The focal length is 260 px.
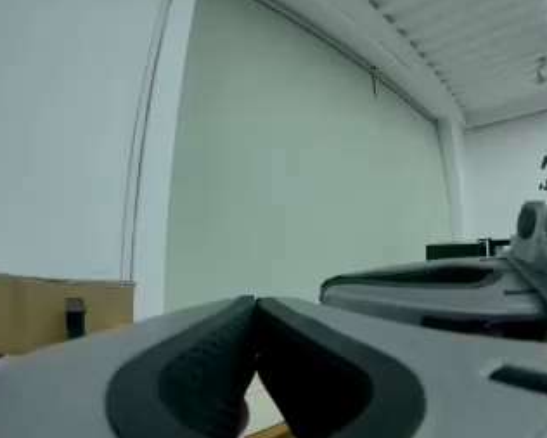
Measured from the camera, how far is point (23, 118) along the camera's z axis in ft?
1.669

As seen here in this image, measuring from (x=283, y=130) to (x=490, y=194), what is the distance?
4.200 meters

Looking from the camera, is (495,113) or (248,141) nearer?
(248,141)

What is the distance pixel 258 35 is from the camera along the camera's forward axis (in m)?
1.314

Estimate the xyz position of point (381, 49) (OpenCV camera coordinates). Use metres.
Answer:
(1.037, -1.532, 2.007)

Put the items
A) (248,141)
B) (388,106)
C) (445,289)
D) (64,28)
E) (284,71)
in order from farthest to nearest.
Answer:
(388,106) → (284,71) → (248,141) → (64,28) → (445,289)

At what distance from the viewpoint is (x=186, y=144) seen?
1021mm

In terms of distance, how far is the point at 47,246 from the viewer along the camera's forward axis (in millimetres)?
568

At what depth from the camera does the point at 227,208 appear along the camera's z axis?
1.146 m

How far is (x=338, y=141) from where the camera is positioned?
174.1 centimetres

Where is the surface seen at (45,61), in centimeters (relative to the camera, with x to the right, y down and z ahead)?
(-69.2, -45.1, 52.8)

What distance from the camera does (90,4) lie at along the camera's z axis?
58.9cm

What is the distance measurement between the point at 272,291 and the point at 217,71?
44.44 inches

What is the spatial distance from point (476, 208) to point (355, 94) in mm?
3311

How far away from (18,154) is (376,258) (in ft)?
7.034

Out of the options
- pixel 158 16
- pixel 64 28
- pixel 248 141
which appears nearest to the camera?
pixel 64 28

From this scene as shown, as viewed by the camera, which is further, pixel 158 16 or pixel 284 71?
pixel 284 71

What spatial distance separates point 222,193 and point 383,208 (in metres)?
1.498

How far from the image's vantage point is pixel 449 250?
163.9cm

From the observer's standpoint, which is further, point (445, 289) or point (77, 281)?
point (77, 281)

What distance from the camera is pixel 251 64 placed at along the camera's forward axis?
4.154 feet

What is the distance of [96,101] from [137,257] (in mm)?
497

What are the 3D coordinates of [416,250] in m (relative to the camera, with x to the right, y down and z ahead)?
(1.445, 0.348, 2.522)
